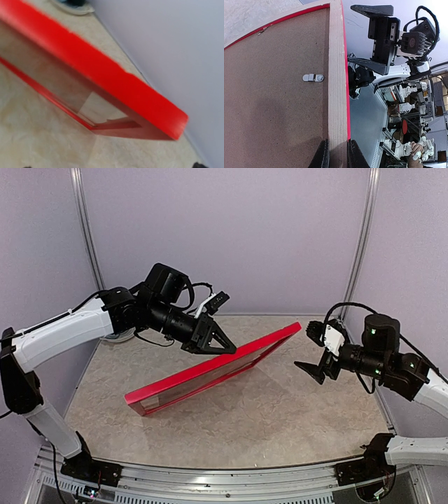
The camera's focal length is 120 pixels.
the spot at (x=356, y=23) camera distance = 23.4 inches.
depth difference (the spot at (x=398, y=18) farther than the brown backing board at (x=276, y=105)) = 14.5 inches.
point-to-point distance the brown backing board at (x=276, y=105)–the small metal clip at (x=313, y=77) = 2.1 inches.
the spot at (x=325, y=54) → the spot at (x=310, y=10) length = 3.5 inches.
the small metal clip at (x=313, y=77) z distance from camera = 4.5 inches.
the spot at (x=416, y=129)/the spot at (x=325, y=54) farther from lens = The spot at (x=416, y=129).
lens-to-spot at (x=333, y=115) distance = 3.7 inches.
